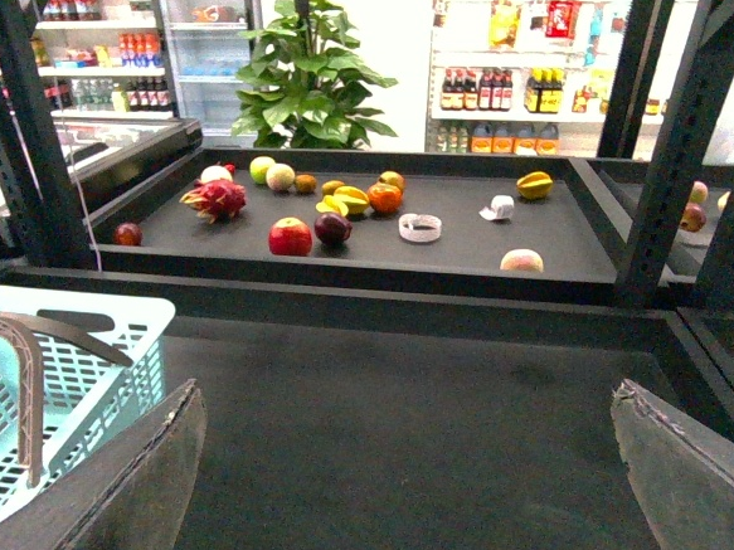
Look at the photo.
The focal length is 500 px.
the smooth yellow-orange oval mango seen at (x=534, y=185) range from camera (inches): 52.9
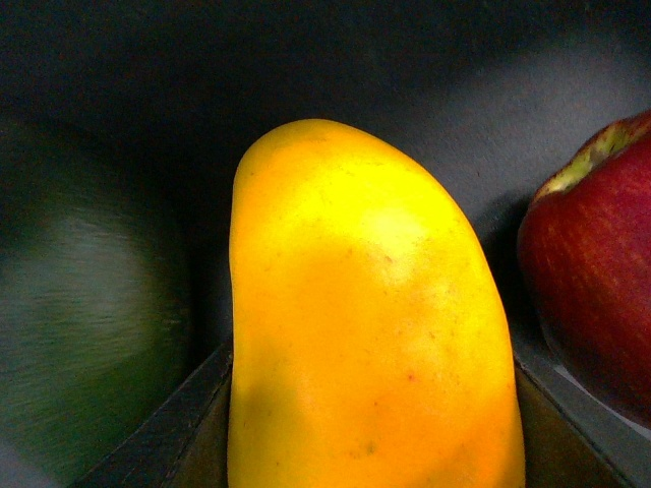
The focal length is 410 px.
pixel (x=251, y=265) range from camera (inches): 3.0
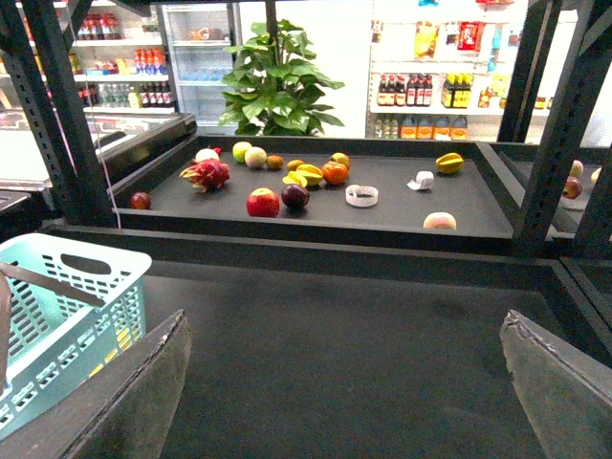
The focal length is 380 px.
pixel (x=137, y=314) range from camera (inches): 22.5
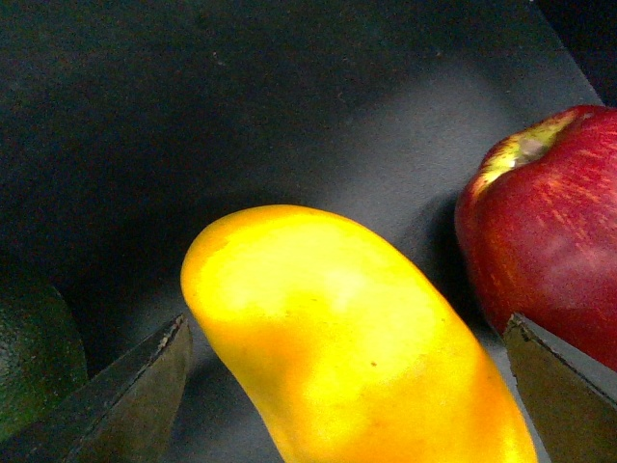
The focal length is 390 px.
the mango seen at (x=337, y=358) range from camera (inches): 3.6
